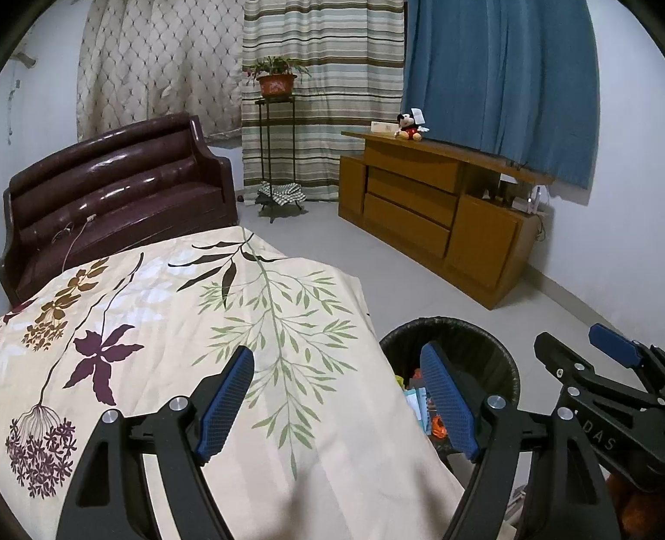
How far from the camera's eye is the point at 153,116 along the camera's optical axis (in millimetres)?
1595

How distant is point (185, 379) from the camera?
0.212 meters

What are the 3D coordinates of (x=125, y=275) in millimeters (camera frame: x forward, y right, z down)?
(375, -377, 5)

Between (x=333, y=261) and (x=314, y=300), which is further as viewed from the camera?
(x=333, y=261)

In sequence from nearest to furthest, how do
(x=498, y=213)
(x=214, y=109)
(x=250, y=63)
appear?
(x=498, y=213)
(x=250, y=63)
(x=214, y=109)

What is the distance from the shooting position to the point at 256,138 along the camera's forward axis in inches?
81.33

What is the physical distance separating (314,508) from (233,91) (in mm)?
2643

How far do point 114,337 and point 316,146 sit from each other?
2188mm

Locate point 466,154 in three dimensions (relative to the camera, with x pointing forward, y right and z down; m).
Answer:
(1.060, 0.631, -0.556)

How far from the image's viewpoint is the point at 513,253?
100.9 centimetres

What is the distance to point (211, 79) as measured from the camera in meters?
1.717

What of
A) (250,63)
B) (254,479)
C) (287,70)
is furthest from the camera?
(250,63)

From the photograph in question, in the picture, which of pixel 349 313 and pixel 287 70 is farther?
pixel 287 70

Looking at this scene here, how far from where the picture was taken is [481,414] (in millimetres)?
65

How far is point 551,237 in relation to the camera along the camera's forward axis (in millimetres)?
1191

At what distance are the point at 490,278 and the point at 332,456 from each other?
123.2 centimetres

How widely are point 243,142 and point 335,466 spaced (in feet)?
8.184

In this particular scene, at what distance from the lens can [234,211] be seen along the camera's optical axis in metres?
1.890

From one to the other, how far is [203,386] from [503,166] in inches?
49.80

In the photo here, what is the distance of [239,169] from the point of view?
229.9 centimetres

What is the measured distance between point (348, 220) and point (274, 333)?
1810 millimetres

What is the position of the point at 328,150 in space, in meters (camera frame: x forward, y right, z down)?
(2.122, -0.040, -1.028)
